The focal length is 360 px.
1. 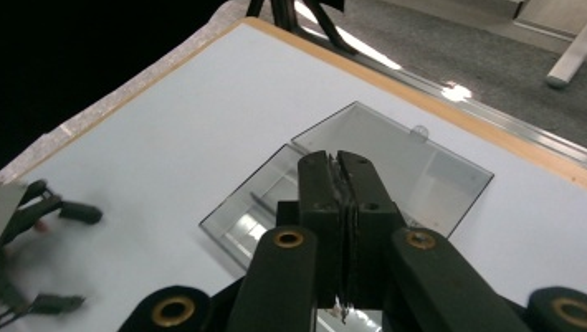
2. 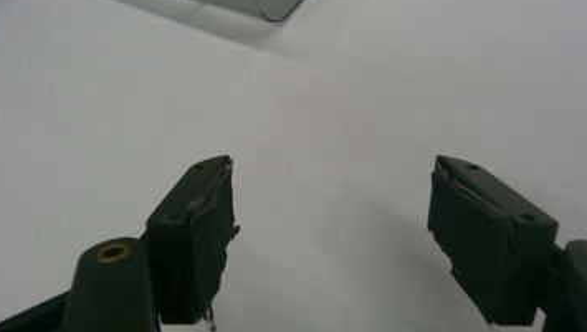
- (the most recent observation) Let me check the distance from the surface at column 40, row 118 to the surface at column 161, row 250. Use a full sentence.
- A straight line from the surface at column 40, row 118 to the surface at column 161, row 250 would be 7.3 inches long.
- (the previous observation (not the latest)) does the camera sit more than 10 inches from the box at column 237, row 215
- yes
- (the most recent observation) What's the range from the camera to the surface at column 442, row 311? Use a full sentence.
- The depth at the surface at column 442, row 311 is 4.6 inches.
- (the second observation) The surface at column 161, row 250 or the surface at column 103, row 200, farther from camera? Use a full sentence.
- Of the surface at column 161, row 250 and the surface at column 103, row 200, the more distant from the viewpoint is the surface at column 103, row 200.
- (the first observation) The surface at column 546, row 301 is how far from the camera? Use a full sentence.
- The depth of the surface at column 546, row 301 is 2.2 inches.
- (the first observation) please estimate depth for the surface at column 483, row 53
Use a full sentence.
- By my estimate, the surface at column 483, row 53 is 55.9 inches from the camera.
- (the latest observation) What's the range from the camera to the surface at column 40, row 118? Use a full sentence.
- From the lens, the surface at column 40, row 118 is about 8.1 inches away.
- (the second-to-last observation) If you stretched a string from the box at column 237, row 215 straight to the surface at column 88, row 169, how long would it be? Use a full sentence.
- The box at column 237, row 215 and the surface at column 88, row 169 are 8.6 inches apart.
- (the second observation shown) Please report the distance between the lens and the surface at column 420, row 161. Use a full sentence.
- The depth at the surface at column 420, row 161 is 5.6 inches.
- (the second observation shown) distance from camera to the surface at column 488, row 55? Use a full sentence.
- By my estimate, the surface at column 488, row 55 is 6.2 inches from the camera.
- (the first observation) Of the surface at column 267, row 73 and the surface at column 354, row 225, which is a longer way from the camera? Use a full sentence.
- Between the surface at column 354, row 225 and the surface at column 267, row 73, the one that lies farther from the camera is the surface at column 267, row 73.
